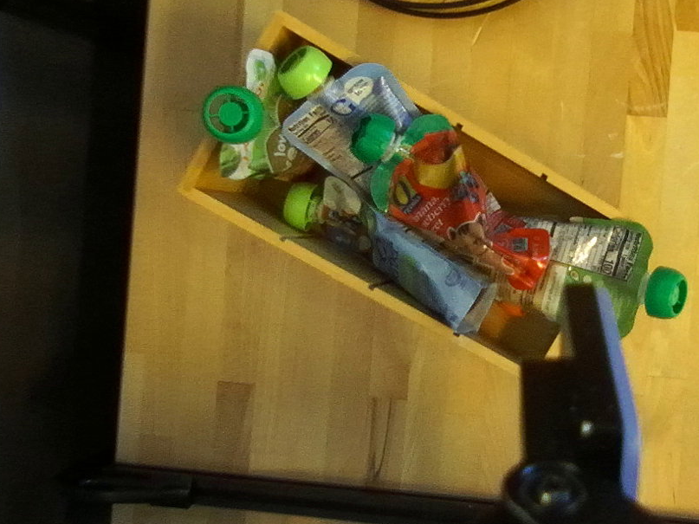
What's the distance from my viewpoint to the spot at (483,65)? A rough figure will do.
The camera is 64 cm from the spot at (483,65).

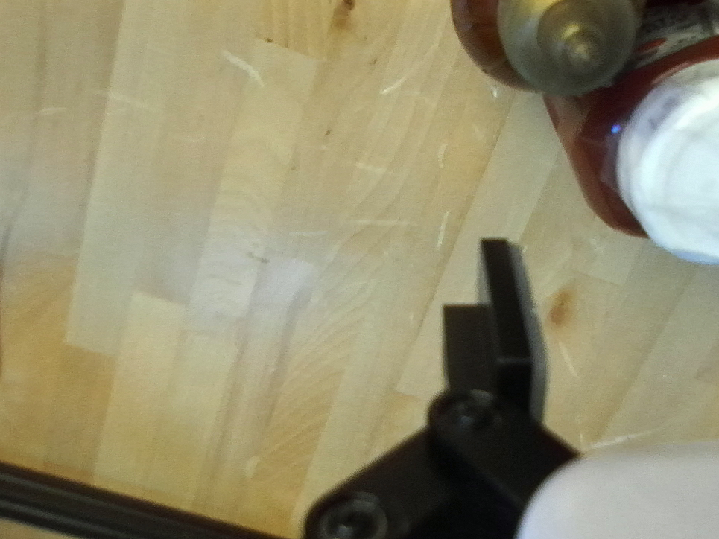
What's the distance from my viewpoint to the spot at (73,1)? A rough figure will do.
The camera is 34 cm from the spot at (73,1).

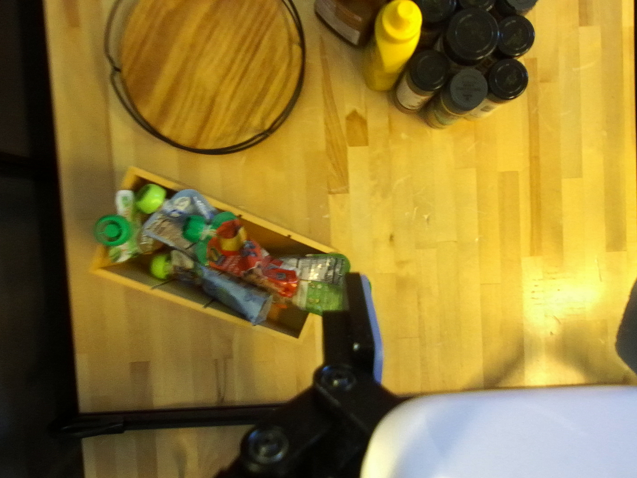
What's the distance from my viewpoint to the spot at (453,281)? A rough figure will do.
The camera is 63 cm from the spot at (453,281).

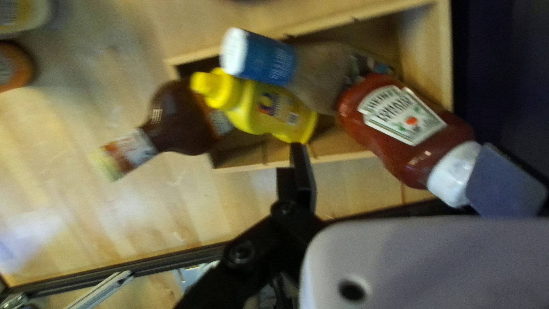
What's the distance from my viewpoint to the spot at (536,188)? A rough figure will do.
The camera is 12 cm from the spot at (536,188).

